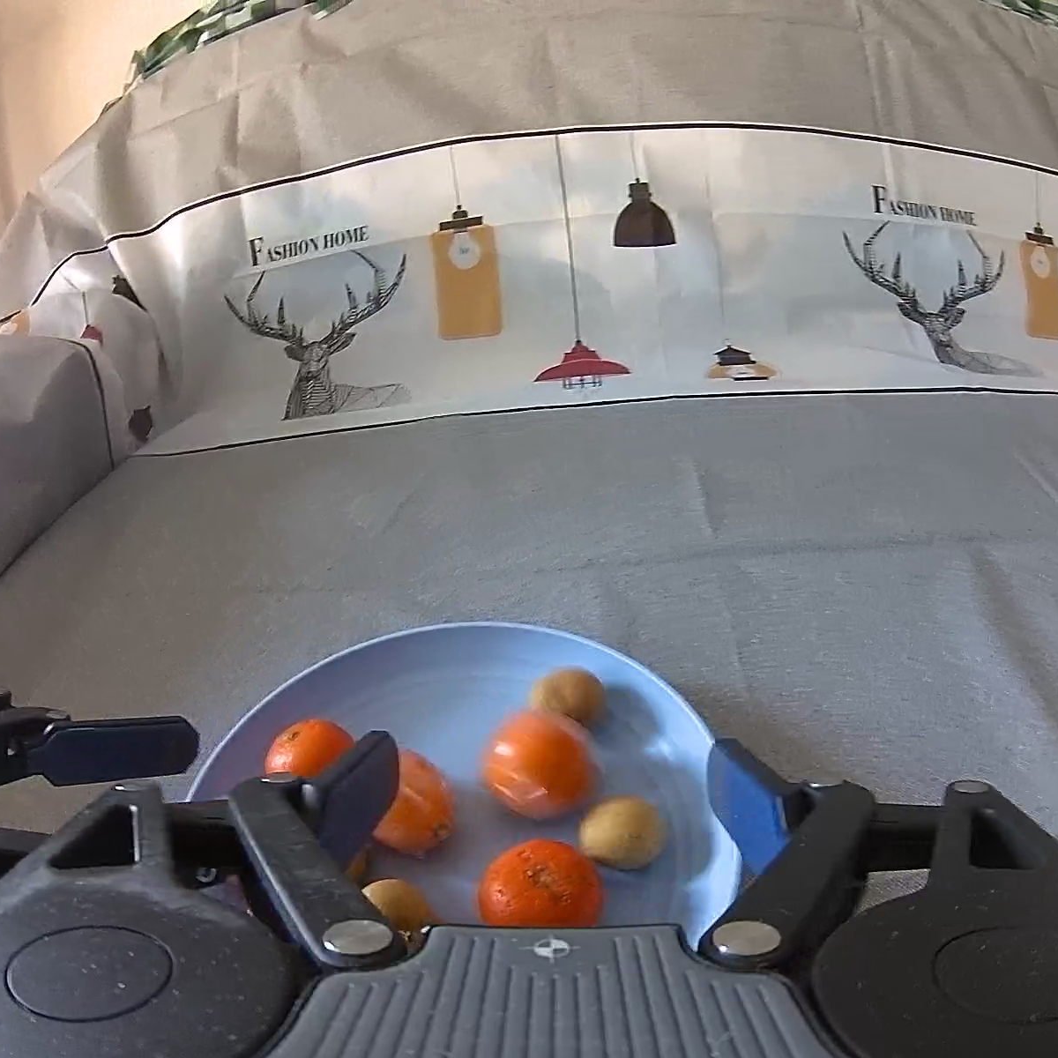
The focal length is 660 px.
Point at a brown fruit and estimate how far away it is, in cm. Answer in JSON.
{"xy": [571, 694], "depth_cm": 24.6}
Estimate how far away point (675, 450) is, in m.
0.43
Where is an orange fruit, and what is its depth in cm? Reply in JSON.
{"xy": [542, 881], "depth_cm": 17.9}
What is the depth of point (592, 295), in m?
0.56
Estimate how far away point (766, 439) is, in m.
0.43
